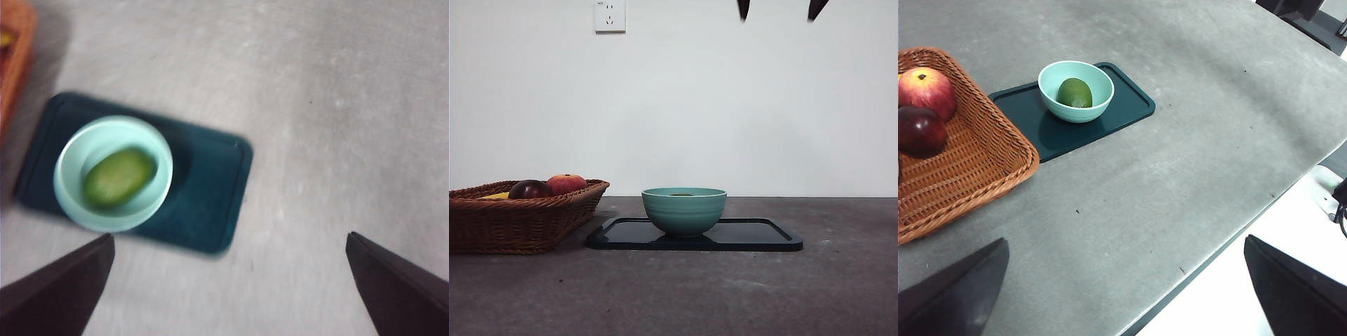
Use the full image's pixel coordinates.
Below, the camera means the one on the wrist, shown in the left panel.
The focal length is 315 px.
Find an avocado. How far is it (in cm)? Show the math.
Location: (120, 177)
Edges: (88, 204), (145, 153)
Size in pixels = √((145 − 88)² + (204 − 153)²) = 76 px
Physical size ≈ 8.2 cm
Distance = focal length × physical size ÷ size in pixels = 315 × 8.2 ÷ 76 = 34.0 cm
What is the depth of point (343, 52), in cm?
47.2
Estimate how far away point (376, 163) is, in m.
0.445
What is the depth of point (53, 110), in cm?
40.3
